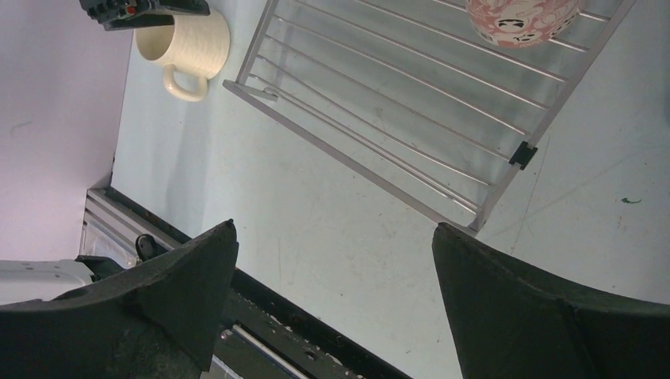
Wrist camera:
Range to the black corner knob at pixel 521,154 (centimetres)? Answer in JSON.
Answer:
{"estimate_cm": 25.3}
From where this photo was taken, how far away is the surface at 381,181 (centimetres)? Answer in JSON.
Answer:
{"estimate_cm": 30.5}
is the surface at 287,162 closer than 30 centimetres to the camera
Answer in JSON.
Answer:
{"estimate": false}
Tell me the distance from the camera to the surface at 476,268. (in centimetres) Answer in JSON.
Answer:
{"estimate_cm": 10.3}
